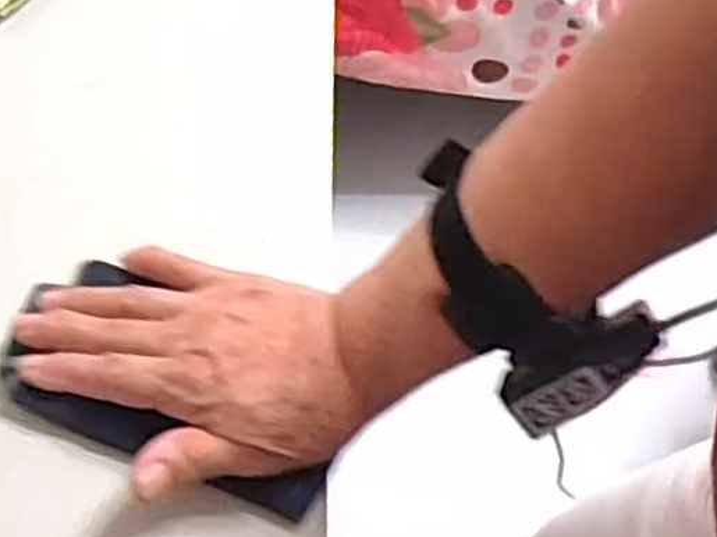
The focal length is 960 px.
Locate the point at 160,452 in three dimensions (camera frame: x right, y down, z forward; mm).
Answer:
(-80, 75, 388)

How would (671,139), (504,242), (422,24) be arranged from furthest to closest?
1. (422,24)
2. (504,242)
3. (671,139)

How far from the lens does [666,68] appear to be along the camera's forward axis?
11.90 inches

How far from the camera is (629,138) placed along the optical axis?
0.32 meters

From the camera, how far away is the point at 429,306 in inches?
14.54

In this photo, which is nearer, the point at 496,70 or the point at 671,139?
the point at 671,139

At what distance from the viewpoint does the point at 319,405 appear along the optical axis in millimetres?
398

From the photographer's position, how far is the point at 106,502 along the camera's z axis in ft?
1.35

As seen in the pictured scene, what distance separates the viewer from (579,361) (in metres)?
0.38

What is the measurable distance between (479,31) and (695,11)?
926 millimetres

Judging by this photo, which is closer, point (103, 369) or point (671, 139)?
point (671, 139)

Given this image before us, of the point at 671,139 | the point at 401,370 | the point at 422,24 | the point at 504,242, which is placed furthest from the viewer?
the point at 422,24

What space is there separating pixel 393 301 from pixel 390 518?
0.84m

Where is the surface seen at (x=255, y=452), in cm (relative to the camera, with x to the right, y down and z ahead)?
(-4.2, 7.6, 39.5)

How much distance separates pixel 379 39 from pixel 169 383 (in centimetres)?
86.9

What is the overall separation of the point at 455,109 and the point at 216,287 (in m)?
0.90

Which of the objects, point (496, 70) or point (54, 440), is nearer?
point (54, 440)

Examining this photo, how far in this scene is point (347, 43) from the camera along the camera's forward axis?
1.20 meters

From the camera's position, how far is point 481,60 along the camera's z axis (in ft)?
4.01

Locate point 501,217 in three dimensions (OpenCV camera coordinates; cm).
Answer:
(5.1, -1.8, 34.4)

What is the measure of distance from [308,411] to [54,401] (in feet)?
0.39

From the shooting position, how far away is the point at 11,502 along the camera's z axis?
41.0 centimetres

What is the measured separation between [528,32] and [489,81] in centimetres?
8.2
